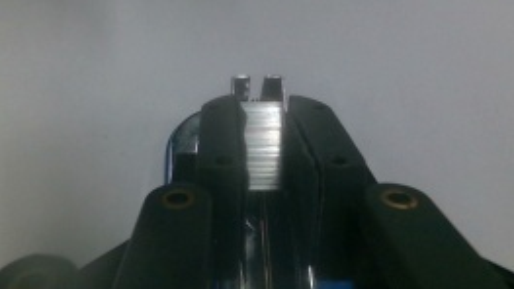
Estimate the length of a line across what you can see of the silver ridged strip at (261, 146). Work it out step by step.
Physical span ≈ 1.9 cm
Endpoints: (261, 102), (261, 190)
Apparent span = 190 - 102 = 88 px
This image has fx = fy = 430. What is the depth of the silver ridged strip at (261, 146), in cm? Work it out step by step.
Depth = focal length * physical span / apparent span = 430 * 1.9 / 88 = 9.3 cm
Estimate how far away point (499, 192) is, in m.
0.144
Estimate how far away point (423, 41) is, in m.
0.177
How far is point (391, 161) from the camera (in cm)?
15.0
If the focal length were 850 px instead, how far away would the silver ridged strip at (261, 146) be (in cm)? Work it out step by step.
Depth = focal length * physical span / apparent span = 850 * 1.9 / 88 = 18.4 cm
